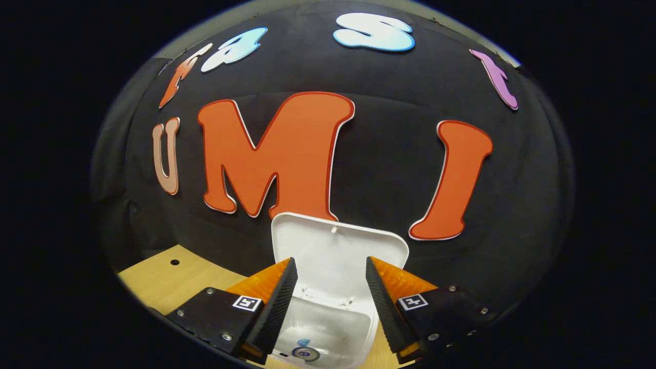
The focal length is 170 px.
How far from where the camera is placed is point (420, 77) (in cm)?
19.4

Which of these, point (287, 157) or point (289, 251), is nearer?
point (289, 251)

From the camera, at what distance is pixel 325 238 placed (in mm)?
181

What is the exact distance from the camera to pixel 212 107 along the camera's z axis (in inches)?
9.58

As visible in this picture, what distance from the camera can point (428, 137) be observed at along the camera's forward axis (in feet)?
0.75

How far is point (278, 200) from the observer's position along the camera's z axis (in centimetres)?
29.4

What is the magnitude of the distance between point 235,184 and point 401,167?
0.31m

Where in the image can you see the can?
[306,352]

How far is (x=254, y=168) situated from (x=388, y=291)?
0.29 meters

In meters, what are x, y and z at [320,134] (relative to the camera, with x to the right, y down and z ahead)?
(-0.013, -0.096, 0.244)

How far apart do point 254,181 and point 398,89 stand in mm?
319

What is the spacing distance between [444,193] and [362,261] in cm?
21.2

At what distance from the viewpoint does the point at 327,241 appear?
0.599 feet

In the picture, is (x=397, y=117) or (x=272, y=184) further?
(x=272, y=184)

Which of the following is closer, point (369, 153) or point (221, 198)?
point (369, 153)

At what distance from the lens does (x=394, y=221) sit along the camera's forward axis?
286 mm

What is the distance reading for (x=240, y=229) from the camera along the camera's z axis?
0.35m

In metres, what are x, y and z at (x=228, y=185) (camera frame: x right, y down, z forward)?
(-0.212, -0.009, 0.301)
